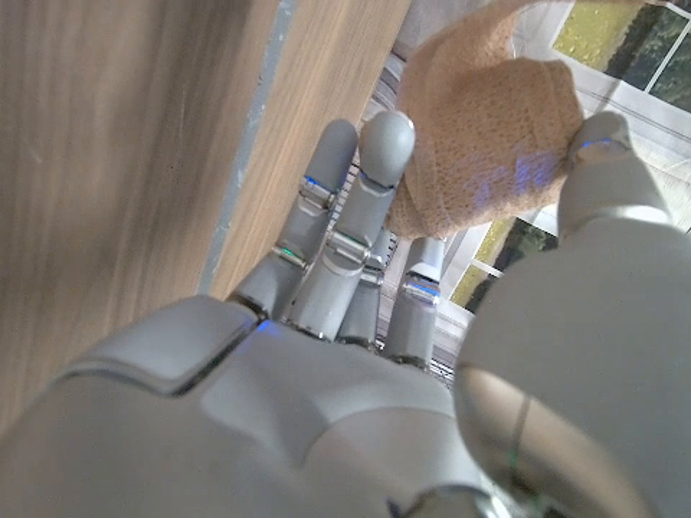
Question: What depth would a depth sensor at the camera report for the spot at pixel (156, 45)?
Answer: 6.4 inches or so.

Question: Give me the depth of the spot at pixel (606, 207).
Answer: Its depth is about 2.6 inches.

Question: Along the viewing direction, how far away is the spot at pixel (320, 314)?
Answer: Looks like 4.1 inches.

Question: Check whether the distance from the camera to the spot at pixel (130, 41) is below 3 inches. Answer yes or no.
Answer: No

